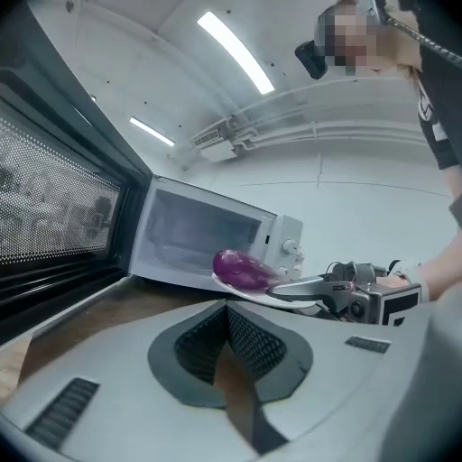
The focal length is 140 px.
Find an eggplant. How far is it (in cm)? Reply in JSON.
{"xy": [243, 270], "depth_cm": 16.7}
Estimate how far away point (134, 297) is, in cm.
21.4
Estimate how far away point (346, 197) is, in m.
1.575
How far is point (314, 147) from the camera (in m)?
1.999
